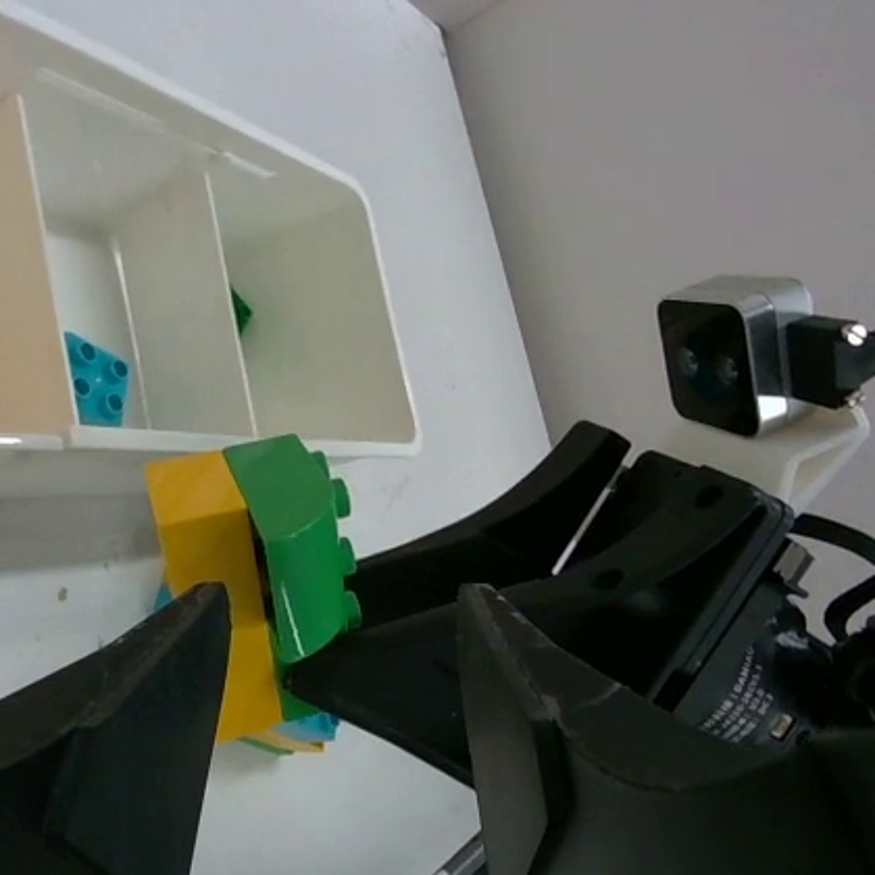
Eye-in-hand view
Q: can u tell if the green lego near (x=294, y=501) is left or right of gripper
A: left
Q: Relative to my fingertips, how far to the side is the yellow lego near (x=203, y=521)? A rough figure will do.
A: left 3 centimetres
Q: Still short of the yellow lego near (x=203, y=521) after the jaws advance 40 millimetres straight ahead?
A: no
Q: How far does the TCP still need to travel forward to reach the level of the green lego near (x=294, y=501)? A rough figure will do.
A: 3 centimetres
